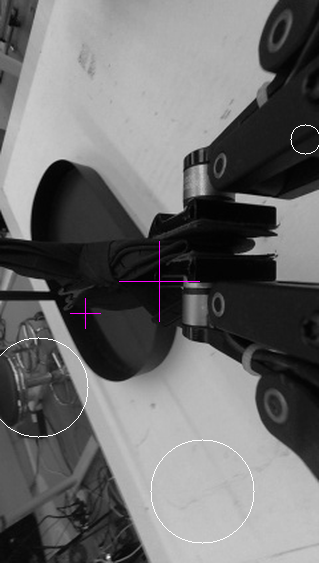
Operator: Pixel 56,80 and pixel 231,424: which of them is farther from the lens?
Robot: pixel 56,80
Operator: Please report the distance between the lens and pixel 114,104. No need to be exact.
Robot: approximately 33 cm
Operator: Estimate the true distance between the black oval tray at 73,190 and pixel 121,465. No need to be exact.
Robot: approximately 37 cm
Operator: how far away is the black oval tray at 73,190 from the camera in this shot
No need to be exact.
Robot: approximately 40 cm
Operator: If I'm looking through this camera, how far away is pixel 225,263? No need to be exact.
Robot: approximately 8 cm
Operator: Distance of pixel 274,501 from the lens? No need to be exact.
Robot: approximately 22 cm
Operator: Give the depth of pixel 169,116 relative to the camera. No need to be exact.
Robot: approximately 27 cm
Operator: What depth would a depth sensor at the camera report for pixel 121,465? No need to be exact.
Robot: approximately 38 cm
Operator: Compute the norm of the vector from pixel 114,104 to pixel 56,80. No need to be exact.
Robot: approximately 16 cm
